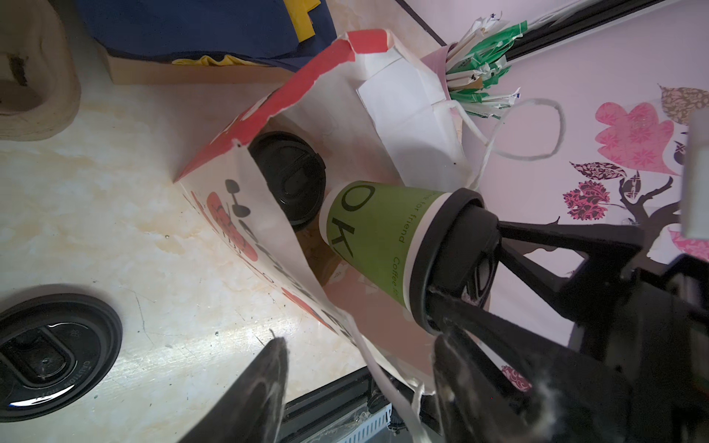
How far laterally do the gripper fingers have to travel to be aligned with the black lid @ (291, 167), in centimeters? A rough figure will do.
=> left by 6
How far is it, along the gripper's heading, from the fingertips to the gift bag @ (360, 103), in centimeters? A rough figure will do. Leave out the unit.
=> 14
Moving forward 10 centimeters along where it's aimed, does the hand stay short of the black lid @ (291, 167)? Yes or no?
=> Yes.
